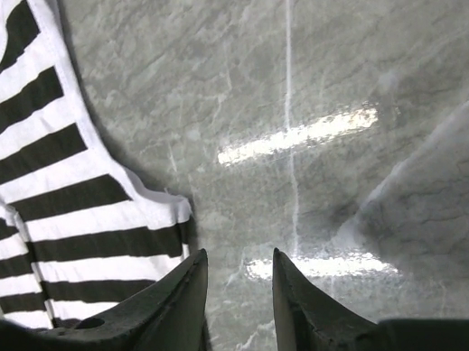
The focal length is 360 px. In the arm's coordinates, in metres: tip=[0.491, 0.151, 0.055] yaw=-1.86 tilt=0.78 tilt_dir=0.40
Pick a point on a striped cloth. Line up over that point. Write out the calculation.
Striped cloth: at (70, 235)
Going straight down, the gripper lands at: (280, 233)
Gap right in the image ≈ -0.182 m
Gap up in the image ≈ -0.034 m
Image right, in the arm's axes = (cos(yaw), sin(yaw)) = (cos(-1.86), sin(-1.86)) = (-0.285, -0.958)
Image up, in the arm's axes = (-sin(yaw), cos(yaw)) = (0.958, -0.285)
Move = gap right · image right + gap up · image up = -0.182 · (-0.285, -0.958) + (-0.034) · (0.958, -0.285) = (0.019, 0.184) m
Target = tip + move = (0.491, 0.151) + (0.019, 0.184) = (0.510, 0.335) m
Length of the move = √(0.019² + 0.184²) = 0.185 m
Lined up before moving (within 0.02 m)? 0.185 ≥ 0.02, so no
